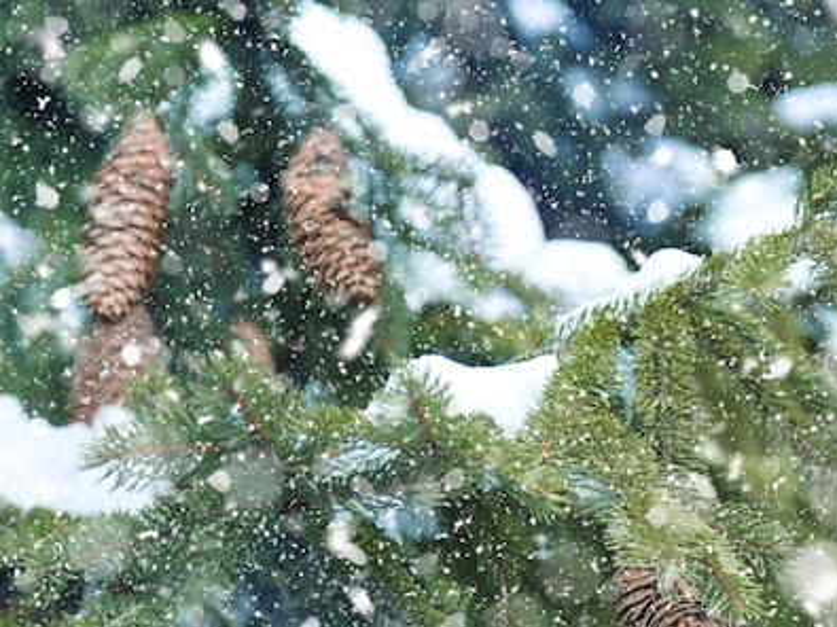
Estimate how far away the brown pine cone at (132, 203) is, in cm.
470.5
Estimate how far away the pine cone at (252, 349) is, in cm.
474.4
